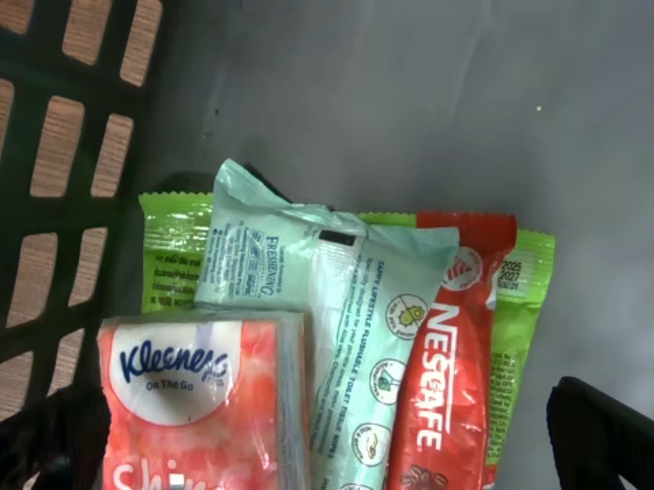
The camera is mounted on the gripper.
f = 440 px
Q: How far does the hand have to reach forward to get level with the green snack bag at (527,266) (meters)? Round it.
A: 0.06 m
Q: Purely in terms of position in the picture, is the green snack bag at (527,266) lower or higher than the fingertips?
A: higher
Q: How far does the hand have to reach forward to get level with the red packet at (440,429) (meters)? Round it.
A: 0.03 m
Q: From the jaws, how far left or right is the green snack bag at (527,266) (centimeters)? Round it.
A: right 7 cm
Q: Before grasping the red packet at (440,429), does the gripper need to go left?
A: no
